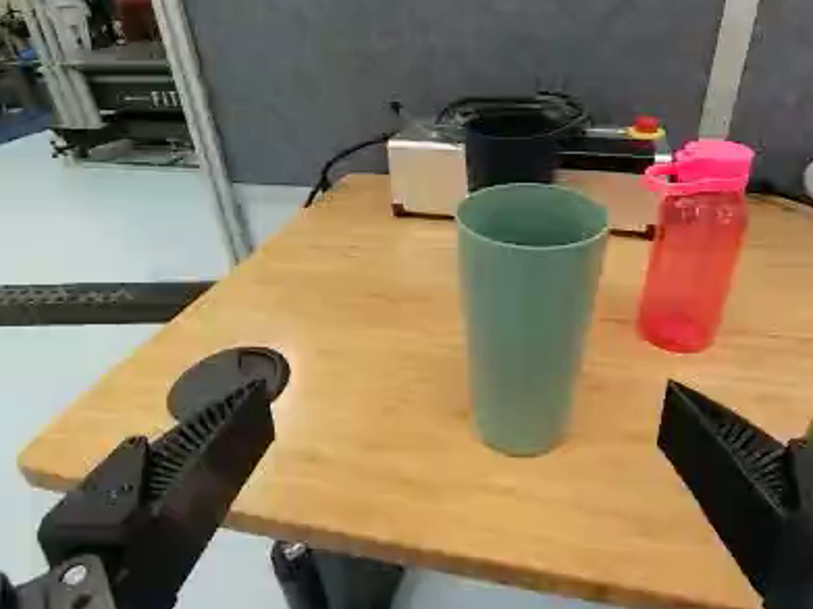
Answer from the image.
Q: Compared with the right side of the image, does the left side show more or less of the pink bottle at [697, 260]?
A: less
Q: Panning which way, left or right, would be sensible if you want the green cup at [529, 331] centred in the shot?
A: right
Q: Suppose a depth sensor read the green cup at [529, 331] as exactly as far away as the black cup at [510, 148], and the reading for the black cup at [510, 148] was accurate. Was the reading for the green cup at [529, 331] too high or too low?
A: too high
Q: A time-of-flight sensor at the camera times light round trips. Which gives the shorter round trip: the black cup at [510, 148] or the green cup at [529, 331]?
A: the green cup
Q: If the robot grabbed at the view's centre and missed the pink bottle at [697, 260], on which side of the pink bottle at [697, 260] did that attempt land, left or right?
A: left
